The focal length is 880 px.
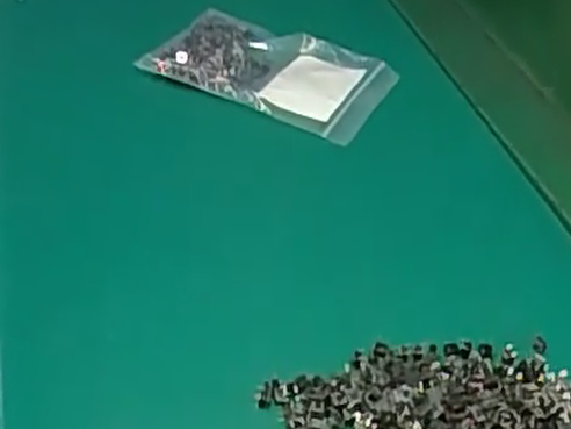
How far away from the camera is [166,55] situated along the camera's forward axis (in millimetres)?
582

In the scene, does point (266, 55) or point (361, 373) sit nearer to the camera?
point (361, 373)

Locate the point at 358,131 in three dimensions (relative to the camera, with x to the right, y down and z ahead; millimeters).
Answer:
(45, -51, 545)

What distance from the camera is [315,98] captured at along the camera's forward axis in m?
0.553

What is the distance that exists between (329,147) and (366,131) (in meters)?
0.025

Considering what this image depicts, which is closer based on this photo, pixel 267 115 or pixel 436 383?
pixel 436 383

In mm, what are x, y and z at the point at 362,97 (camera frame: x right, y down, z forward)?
(51, -77, 574)

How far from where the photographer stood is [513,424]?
1.170 ft

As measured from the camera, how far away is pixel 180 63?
0.576 m

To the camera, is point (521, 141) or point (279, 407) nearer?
point (279, 407)

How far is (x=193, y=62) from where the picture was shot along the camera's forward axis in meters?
0.586

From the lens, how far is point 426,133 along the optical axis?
533mm

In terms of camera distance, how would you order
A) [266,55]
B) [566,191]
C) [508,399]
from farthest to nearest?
[266,55], [566,191], [508,399]

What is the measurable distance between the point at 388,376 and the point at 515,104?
31.9cm

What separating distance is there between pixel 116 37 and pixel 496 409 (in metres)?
0.770

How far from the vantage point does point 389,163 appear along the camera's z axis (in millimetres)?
551

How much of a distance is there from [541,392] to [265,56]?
1.038 feet

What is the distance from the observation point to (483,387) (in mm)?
372

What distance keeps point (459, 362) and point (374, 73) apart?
0.252 m

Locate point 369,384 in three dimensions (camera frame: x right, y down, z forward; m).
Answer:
(0.036, 0.072, 0.373)

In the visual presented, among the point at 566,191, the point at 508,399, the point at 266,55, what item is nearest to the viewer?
the point at 508,399

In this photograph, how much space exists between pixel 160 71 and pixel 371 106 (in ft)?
0.469

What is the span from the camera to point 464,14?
33.08 inches
